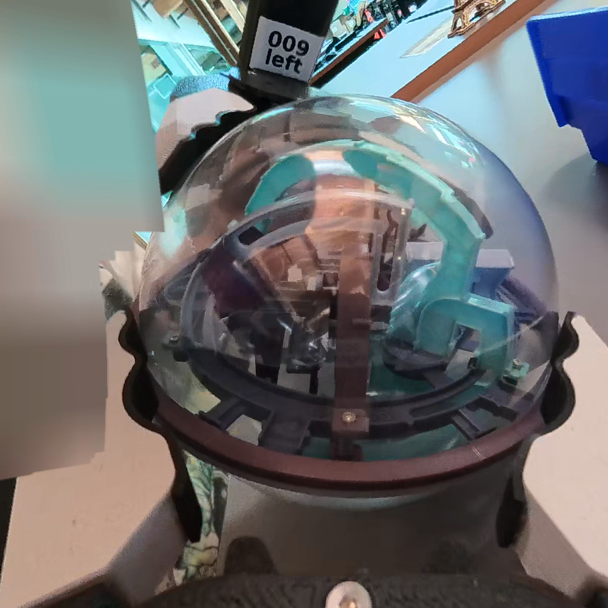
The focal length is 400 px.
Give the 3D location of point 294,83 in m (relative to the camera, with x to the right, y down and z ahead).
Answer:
(-0.003, -0.134, 0.259)

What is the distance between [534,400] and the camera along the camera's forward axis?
0.105 metres

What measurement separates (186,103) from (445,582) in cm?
19.7

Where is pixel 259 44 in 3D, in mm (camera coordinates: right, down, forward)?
(-23, -148, 247)

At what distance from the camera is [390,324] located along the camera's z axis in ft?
0.339

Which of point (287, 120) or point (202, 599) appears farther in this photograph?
point (287, 120)

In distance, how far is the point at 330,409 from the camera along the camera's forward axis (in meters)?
0.102

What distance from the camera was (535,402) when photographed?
0.105 metres

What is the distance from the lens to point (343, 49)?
280.7 centimetres

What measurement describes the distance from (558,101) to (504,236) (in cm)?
22.0

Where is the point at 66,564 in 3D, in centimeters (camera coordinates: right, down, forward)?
(-3.4, 3.8, 6.0)

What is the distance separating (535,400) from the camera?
0.346ft

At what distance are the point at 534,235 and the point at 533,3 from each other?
0.778m

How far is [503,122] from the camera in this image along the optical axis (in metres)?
0.405

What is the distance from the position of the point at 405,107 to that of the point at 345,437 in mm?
104

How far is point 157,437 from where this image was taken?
3.12 inches

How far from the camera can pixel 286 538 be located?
0.669 ft

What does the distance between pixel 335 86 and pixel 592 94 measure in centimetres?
133.4

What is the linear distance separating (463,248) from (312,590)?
0.297 ft
